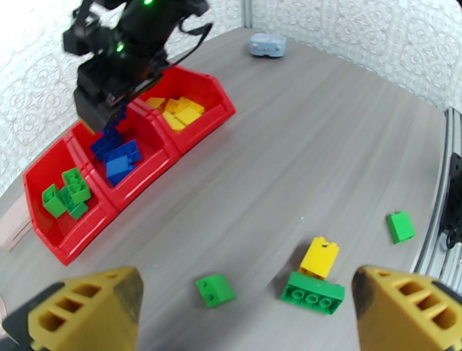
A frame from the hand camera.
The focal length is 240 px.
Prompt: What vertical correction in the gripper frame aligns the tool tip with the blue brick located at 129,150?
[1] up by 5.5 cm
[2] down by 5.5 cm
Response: 2

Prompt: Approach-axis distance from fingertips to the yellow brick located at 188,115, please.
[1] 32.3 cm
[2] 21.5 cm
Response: 1

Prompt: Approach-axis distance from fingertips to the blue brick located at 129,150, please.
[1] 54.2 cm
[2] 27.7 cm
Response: 2

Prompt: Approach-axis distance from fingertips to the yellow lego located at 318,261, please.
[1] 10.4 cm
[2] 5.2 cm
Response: 1

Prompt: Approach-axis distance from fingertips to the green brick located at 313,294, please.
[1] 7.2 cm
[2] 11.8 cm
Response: 1

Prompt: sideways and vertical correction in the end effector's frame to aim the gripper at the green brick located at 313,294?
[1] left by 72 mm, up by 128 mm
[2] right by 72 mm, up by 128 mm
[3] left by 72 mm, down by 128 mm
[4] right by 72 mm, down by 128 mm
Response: 4

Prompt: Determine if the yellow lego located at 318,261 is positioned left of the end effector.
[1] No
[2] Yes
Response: 1

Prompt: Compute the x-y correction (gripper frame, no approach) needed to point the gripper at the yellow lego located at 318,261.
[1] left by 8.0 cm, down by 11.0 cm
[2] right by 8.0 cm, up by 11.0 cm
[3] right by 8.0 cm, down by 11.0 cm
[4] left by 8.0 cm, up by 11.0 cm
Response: 3

